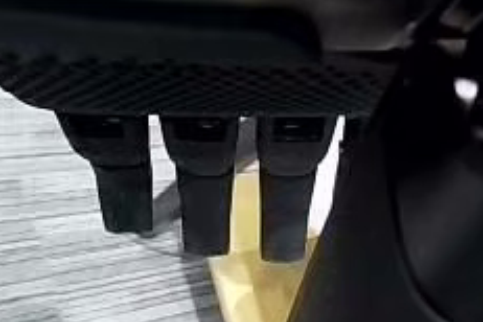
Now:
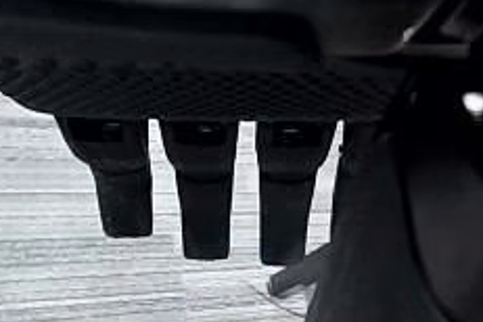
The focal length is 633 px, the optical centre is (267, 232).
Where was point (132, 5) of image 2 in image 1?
on the gripper
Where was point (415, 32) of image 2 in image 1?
on the gripper
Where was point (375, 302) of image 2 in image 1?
on the gripper
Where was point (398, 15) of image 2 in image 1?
on the gripper
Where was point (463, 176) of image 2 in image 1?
on the gripper
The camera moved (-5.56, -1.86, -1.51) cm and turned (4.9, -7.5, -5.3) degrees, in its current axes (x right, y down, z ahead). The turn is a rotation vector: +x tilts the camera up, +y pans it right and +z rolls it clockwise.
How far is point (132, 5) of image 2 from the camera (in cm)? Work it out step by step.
Same point in image 1: it moves with the camera, so can't triangulate
Depth by eye: about 5.0 cm
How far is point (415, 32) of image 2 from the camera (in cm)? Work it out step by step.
Same point in image 1: it moves with the camera, so can't triangulate
Depth by eye: about 5.5 cm
